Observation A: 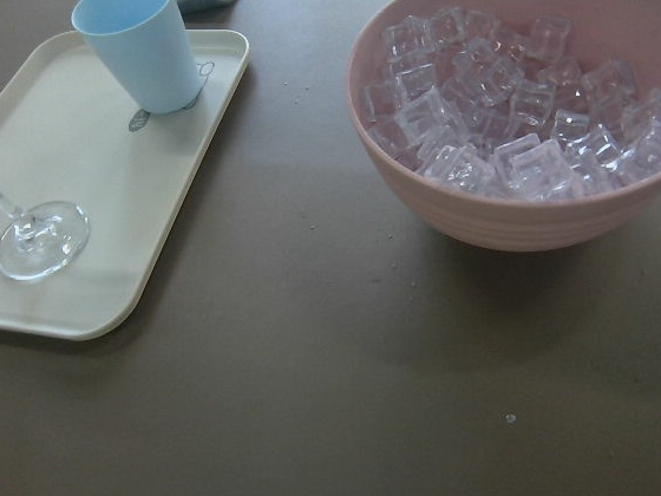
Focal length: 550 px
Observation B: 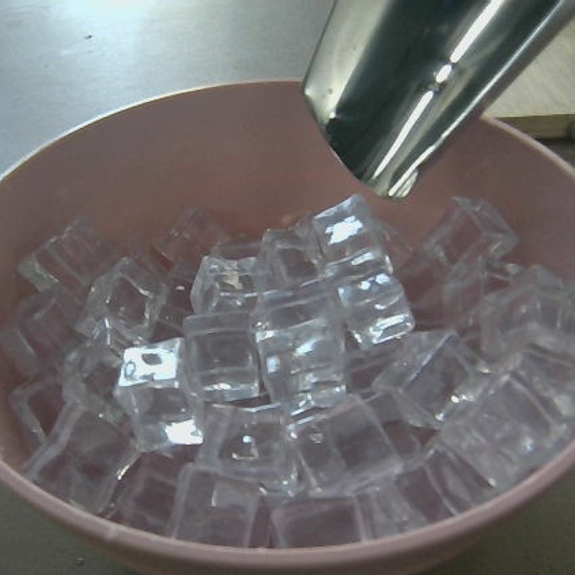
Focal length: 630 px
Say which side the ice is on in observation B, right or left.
left
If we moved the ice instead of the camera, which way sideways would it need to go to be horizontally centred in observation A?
left
